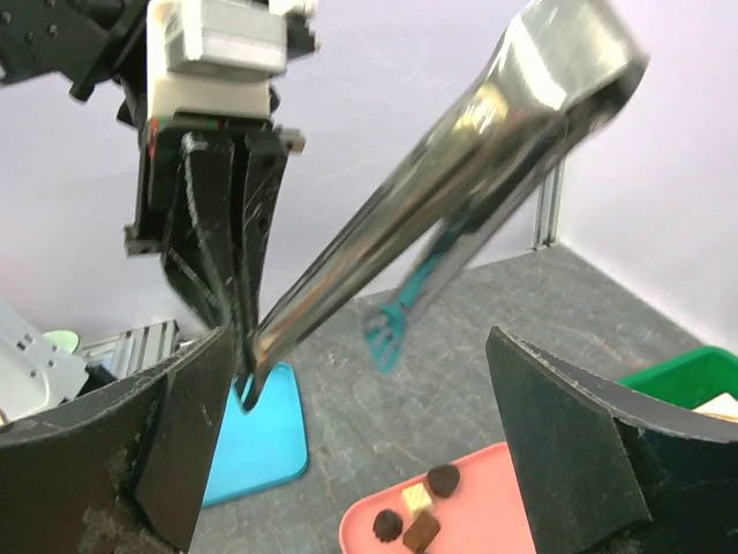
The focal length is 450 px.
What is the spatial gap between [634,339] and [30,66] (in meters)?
0.697

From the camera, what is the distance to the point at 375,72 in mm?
670

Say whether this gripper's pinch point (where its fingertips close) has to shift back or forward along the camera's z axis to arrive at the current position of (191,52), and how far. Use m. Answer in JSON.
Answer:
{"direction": "forward", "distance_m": 0.023}

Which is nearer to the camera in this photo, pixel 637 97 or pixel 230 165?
pixel 230 165

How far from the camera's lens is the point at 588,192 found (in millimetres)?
778

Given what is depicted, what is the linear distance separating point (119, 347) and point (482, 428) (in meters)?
0.582

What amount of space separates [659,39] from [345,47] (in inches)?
16.42

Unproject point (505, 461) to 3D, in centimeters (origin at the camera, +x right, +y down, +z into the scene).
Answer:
(14.9, 19.6, 48.1)

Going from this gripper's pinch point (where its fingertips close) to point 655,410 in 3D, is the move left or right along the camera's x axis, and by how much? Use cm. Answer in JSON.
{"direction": "right", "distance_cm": 5.5}

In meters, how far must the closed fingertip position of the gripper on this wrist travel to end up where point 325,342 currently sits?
0.549

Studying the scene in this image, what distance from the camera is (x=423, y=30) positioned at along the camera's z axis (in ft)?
2.161

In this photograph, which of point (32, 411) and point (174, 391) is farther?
point (32, 411)

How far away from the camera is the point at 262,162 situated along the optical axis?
0.220m

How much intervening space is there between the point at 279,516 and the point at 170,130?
0.408 m

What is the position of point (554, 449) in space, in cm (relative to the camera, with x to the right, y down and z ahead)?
(4.2, 3.8, 10.0)

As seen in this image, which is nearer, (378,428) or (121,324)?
(378,428)

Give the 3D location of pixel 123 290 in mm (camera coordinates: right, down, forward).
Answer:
(-397, 20, 732)

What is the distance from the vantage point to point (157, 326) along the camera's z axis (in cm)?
77.1

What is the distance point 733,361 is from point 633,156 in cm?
32.7

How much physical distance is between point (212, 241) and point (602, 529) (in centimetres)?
19.5

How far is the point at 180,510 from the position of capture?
0.350 feet

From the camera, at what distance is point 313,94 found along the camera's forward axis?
0.661 meters

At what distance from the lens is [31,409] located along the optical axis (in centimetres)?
39.6

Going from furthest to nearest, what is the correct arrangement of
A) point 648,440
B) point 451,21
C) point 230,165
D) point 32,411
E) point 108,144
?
point 451,21
point 108,144
point 32,411
point 230,165
point 648,440

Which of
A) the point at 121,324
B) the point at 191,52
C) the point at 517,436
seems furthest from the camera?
the point at 121,324

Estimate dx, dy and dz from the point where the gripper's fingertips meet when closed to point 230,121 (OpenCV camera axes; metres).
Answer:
(-0.064, -0.096, 0.068)

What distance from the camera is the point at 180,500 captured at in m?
0.107
